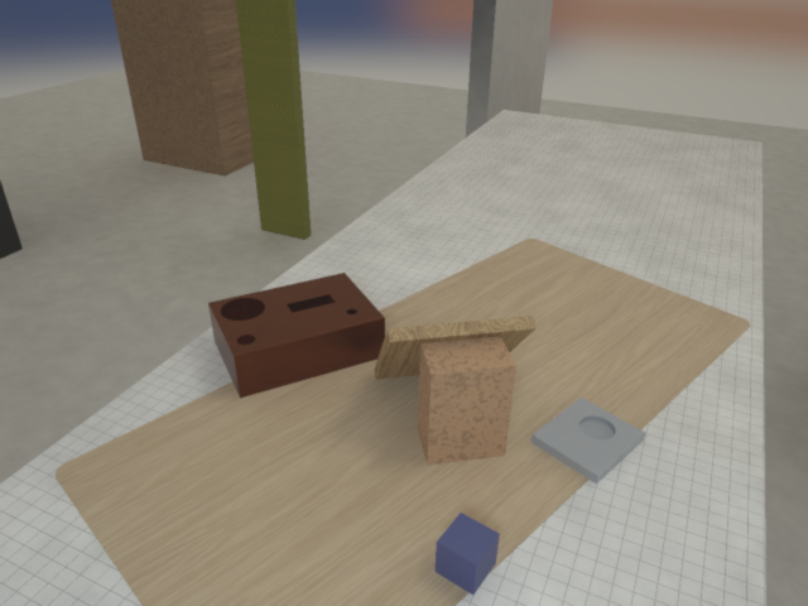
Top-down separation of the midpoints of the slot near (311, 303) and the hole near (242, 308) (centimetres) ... 6.3cm
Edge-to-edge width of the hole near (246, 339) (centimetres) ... 1.6cm
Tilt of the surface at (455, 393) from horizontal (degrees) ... 90 deg
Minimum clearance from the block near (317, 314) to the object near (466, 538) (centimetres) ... 21.2cm
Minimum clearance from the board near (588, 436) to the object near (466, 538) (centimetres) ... 10.8cm
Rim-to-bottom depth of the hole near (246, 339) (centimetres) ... 0.6cm
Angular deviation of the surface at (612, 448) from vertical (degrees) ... 90 deg
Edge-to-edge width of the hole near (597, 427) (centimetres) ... 2.8cm
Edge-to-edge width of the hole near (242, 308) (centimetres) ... 4.1cm
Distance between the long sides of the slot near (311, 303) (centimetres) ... 1.7cm
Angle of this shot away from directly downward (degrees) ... 59 deg
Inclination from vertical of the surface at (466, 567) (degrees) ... 1 deg
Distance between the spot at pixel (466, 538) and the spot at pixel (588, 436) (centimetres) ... 16.5cm
